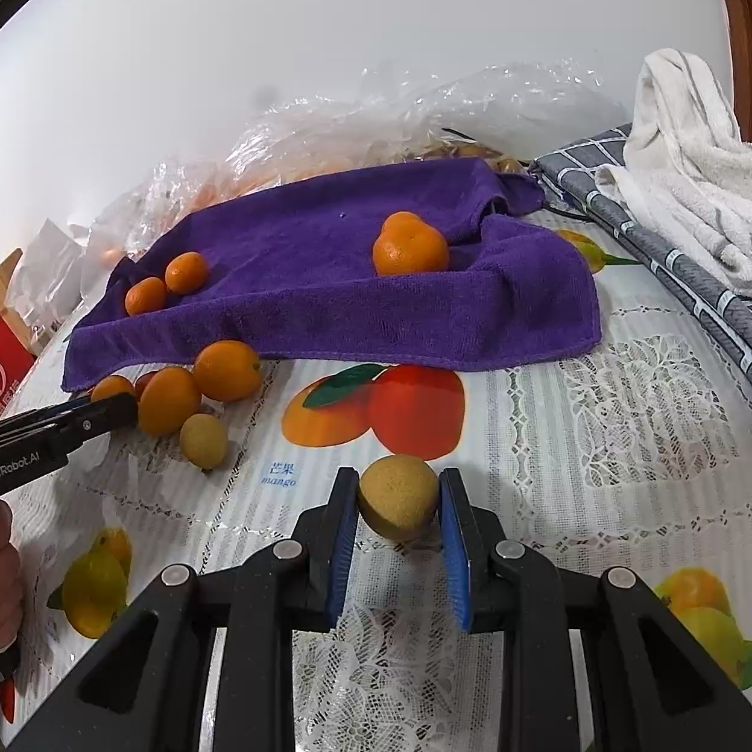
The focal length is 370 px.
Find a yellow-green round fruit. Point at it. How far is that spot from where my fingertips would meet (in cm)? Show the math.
Where the fingertips would meet: at (401, 487), depth: about 12.9 cm
Yellow-green round fruit: at (398, 503), depth: about 10.2 cm
Ahead = object depth - fingertip depth = 10.2 - 12.9 = -2.7 cm
Right of the fingertips: about -0.1 cm
Down from the fingertips: about -0.3 cm
Total distance = sqrt(ahead^2 + right^2 + down^2) = sqrt((-2.7)^2 + (-0.1)^2 + (-0.3)^2) = 2.7 cm
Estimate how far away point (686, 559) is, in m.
0.089
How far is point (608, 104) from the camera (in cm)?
23.9
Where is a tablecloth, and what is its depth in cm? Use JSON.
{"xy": [572, 458], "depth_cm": 12.8}
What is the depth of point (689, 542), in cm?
9.3
